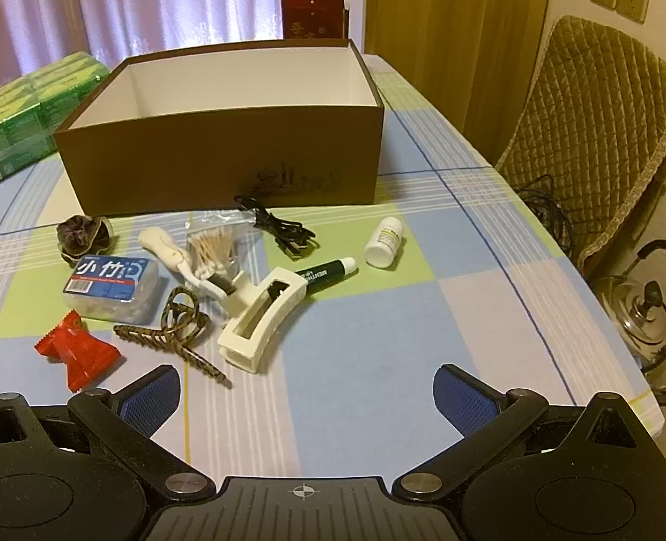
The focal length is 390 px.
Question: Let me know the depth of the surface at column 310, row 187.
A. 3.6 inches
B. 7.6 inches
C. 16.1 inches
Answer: C

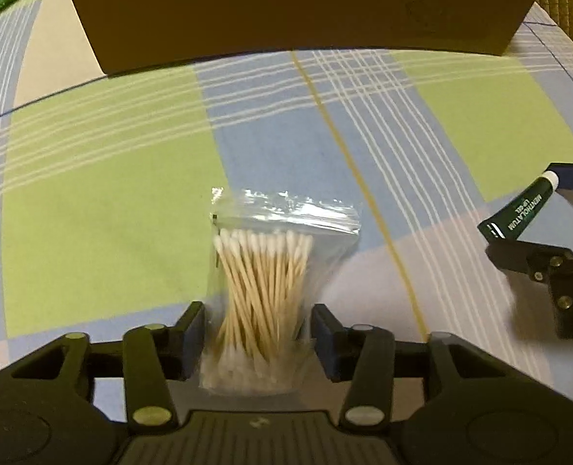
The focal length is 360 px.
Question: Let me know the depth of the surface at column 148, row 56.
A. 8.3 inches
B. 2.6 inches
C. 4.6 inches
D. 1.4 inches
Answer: A

